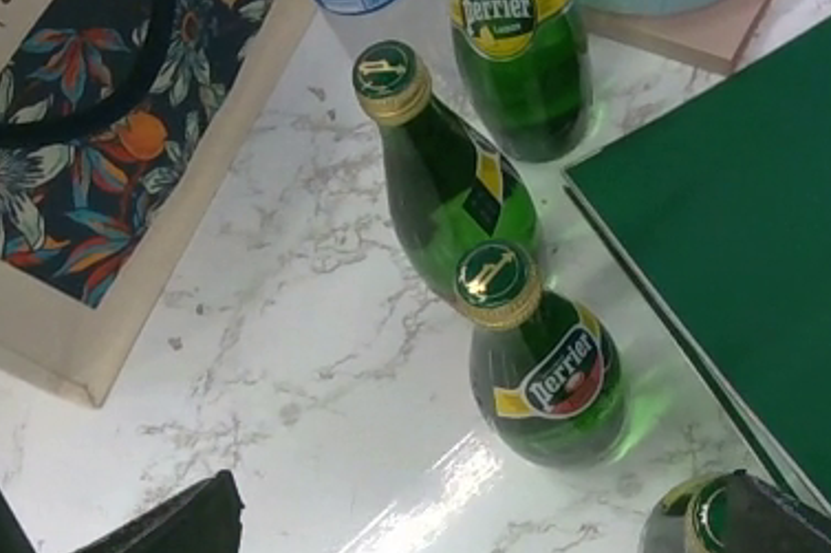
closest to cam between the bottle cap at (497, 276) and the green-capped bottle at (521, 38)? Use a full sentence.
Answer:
Between the bottle cap at (497, 276) and the green-capped bottle at (521, 38), the lens is nearest to the bottle cap.
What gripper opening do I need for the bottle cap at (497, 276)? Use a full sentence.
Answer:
For the bottle cap at (497, 276), the width is 0.027 m.
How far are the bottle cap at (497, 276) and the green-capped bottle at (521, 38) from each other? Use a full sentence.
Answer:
The Euclidean distance from the bottle cap at (497, 276) to the green-capped bottle at (521, 38) measures 0.176 m.
